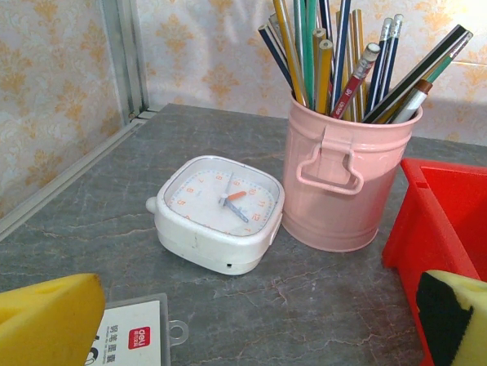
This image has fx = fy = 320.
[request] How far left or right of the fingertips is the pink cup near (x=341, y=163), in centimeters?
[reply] right 5.6
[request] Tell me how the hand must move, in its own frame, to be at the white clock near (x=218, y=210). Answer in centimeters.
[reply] left 3.0, down 6.1, forward 13.7
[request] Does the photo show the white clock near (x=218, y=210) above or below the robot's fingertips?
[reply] Above.
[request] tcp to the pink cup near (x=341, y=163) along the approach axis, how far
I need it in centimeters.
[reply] 12.7
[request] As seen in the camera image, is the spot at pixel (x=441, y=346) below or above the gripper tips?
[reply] Below.
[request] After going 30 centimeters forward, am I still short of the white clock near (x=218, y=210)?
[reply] No.
